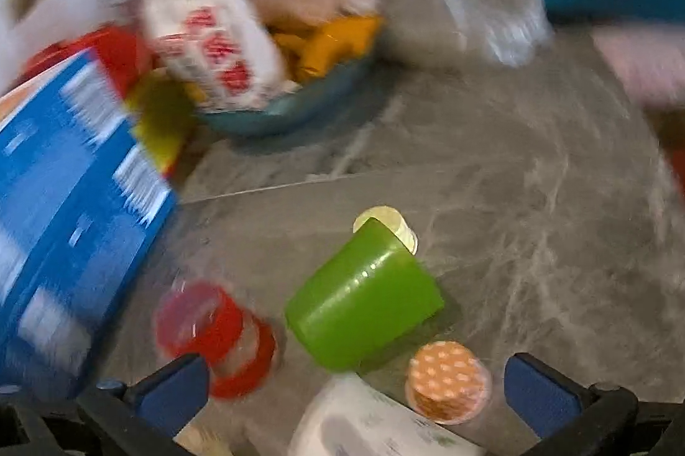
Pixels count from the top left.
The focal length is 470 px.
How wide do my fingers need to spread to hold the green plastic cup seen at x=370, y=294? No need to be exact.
81 mm
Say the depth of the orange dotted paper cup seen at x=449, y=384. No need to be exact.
244 mm
